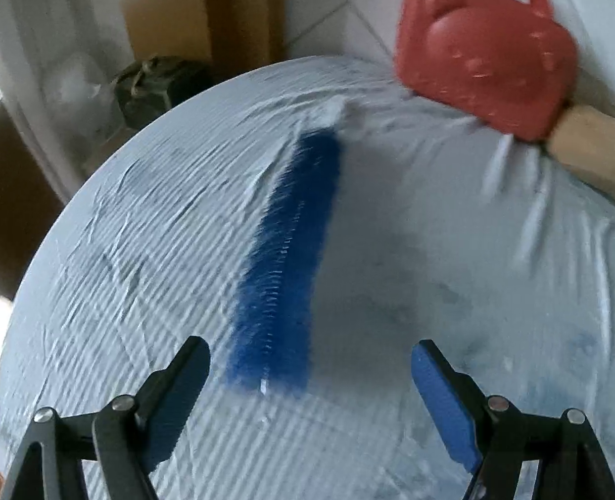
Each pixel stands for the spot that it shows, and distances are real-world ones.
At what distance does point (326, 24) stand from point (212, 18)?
0.240 metres

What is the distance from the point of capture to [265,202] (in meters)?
0.315

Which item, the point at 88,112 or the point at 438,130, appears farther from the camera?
the point at 88,112

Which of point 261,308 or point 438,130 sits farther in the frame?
point 438,130

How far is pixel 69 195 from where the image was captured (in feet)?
3.414

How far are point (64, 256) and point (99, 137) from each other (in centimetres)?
97.5

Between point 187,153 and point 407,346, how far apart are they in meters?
0.337

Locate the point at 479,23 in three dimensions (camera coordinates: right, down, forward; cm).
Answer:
(23.9, -31.9, 28.8)

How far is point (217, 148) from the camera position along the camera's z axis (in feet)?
1.193

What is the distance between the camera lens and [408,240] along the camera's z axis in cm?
29.7

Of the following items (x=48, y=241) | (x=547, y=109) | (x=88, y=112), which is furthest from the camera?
(x=88, y=112)

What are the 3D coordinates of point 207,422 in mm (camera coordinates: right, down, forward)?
(-77, 132, 199)

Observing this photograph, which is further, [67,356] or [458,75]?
[458,75]

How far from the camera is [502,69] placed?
1.038ft

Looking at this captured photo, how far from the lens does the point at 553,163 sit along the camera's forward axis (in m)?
0.396

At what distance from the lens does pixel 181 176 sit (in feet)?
1.105

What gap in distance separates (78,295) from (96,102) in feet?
3.124

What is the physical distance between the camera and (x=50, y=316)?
233 mm

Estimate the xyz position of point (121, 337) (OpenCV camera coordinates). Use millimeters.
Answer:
(-167, 78, 230)

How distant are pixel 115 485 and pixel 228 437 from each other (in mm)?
180

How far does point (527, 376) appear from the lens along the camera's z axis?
0.711ft

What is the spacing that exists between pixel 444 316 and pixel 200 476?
24.8 cm

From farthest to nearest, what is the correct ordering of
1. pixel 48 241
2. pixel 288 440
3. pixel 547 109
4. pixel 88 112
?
pixel 88 112 → pixel 547 109 → pixel 48 241 → pixel 288 440
